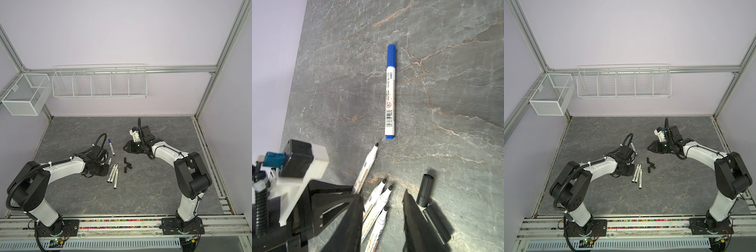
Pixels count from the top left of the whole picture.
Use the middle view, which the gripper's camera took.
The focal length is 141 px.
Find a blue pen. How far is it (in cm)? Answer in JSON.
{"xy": [390, 94], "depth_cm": 21.3}
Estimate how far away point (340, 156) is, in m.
0.301
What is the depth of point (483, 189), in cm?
14.3
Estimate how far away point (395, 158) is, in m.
0.212
